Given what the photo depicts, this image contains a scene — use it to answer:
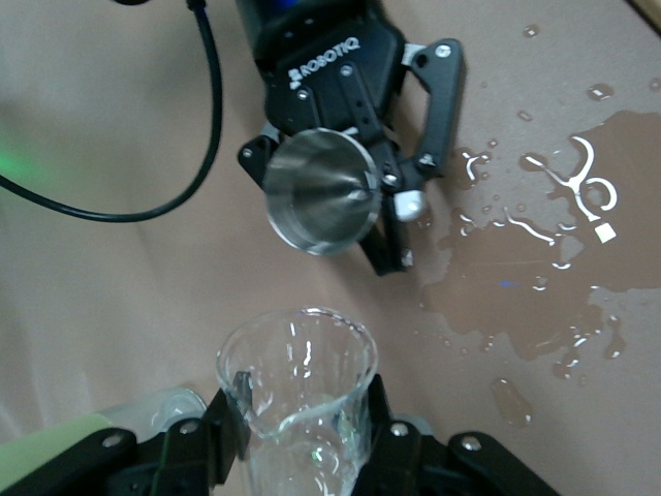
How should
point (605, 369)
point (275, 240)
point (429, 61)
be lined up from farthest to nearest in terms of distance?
point (275, 240)
point (605, 369)
point (429, 61)

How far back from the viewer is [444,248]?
0.272 m

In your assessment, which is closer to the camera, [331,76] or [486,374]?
[331,76]

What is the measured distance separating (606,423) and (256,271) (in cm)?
25.9

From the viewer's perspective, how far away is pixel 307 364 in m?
0.161

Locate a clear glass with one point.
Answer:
[298,389]

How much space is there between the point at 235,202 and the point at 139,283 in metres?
0.135

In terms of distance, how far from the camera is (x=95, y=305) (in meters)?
0.414

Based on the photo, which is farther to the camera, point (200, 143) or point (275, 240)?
point (200, 143)

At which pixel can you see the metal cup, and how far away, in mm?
(319,193), 191 mm

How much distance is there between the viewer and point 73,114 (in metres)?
0.447

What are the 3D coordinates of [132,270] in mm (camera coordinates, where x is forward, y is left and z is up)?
(394, 198, -20)

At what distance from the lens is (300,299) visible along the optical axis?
0.315 m

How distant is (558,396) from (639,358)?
4.9cm

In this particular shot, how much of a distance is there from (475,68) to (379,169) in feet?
0.467

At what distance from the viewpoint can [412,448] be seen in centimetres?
10.7

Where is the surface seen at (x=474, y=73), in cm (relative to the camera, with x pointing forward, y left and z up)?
(26.9, -9.6, 11.9)

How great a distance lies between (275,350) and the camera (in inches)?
6.43

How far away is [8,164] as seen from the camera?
49.6cm
